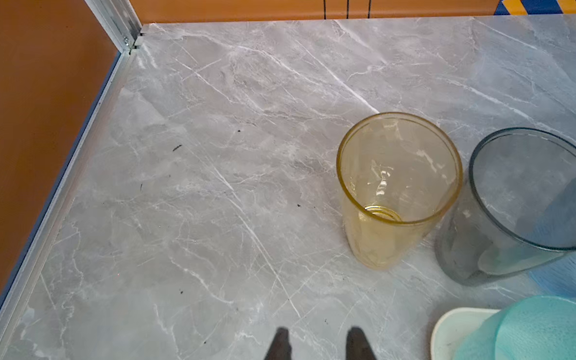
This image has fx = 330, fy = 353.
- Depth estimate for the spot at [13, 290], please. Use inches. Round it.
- 16 in
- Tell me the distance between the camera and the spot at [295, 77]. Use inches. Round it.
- 18 in
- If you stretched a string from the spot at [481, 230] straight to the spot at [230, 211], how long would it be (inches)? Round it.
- 10 in
